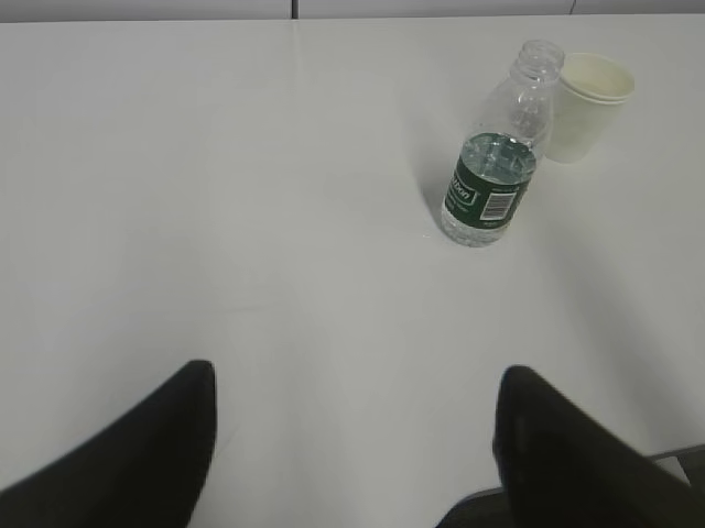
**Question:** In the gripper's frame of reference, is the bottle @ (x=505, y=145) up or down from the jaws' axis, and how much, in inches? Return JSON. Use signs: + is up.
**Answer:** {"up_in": 0.2}

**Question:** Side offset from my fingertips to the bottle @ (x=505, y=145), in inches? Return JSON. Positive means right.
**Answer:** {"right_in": 4.1}

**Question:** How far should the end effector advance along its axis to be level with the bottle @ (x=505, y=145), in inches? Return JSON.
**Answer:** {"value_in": 11.6}

